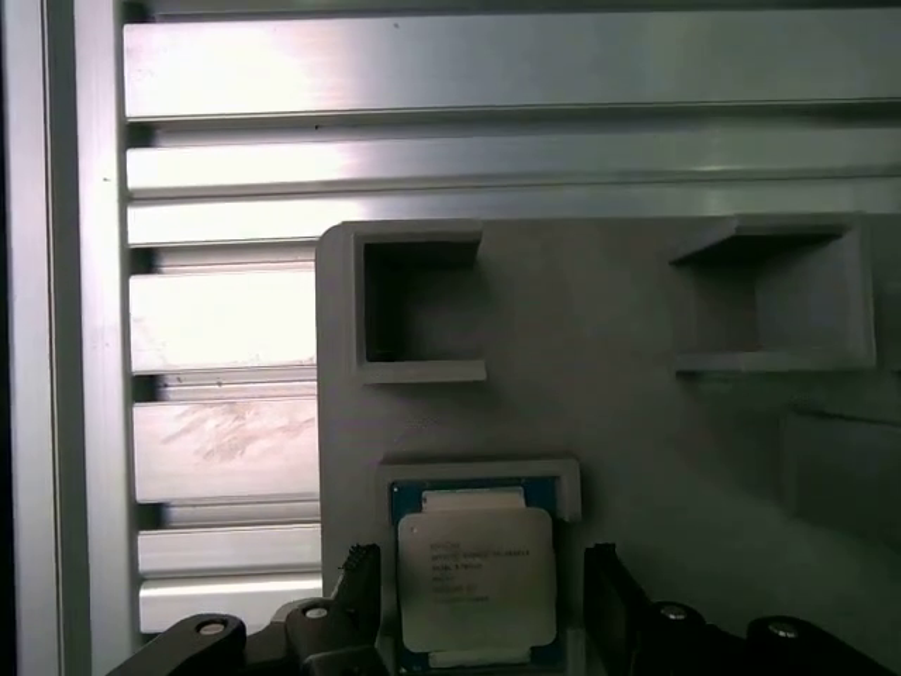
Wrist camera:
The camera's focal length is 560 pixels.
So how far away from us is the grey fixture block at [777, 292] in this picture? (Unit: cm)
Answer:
16.0 centimeters
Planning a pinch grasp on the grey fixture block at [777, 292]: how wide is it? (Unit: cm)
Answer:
4.9 centimeters
